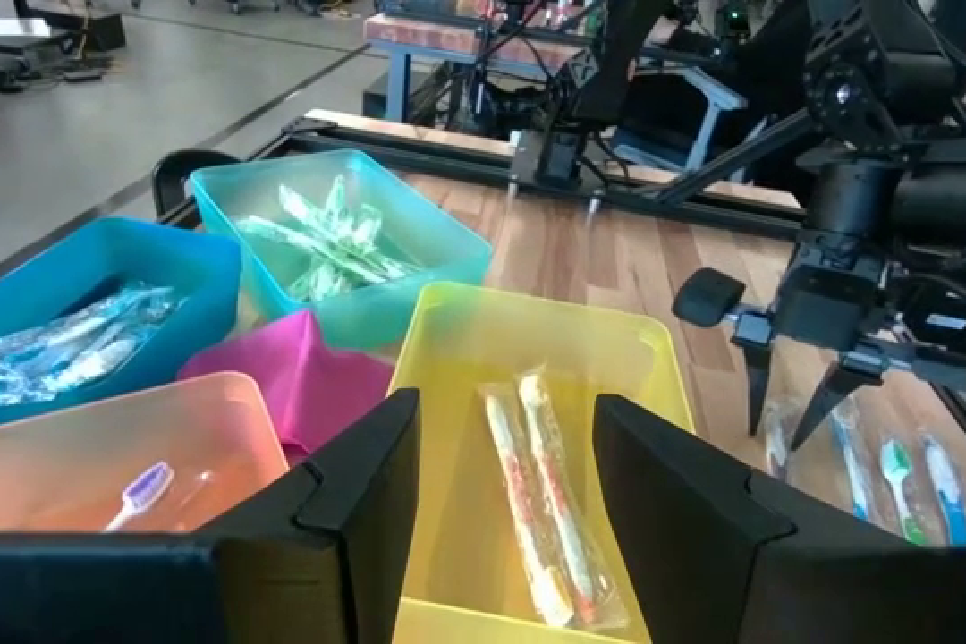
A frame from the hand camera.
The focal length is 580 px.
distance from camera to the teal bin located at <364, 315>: 17.3 in
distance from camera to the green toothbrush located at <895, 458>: 16.5 in
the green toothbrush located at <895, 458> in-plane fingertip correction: Right: 12.2 in; down: 7.0 in
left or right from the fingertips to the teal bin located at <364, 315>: Left
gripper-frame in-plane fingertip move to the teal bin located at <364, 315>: Left: 3.2 in; down: 3.4 in
